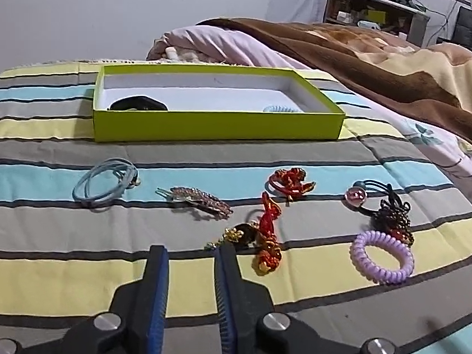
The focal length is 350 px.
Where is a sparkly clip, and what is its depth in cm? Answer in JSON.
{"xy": [197, 200], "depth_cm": 26.9}
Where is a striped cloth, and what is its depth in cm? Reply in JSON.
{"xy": [25, 273], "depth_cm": 19.4}
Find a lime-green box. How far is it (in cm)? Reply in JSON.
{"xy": [217, 123], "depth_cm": 34.3}
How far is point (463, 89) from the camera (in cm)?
69.5
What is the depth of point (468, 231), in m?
0.252
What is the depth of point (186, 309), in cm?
18.7
